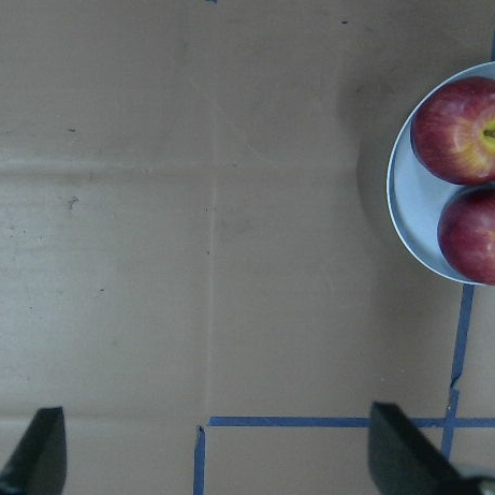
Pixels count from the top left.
the plate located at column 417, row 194 offset from the fingertips along pointing direction	260 millimetres.
end effector advance needed to reach the apple located at column 465, row 129	195 millimetres.
the plate lateral position vs fingertips	187 millimetres right.
EE vertical move in image to aim at the plate	Up.
Wrist-cam up/down from the gripper's centerline toward the apple located at column 465, row 129	Up.
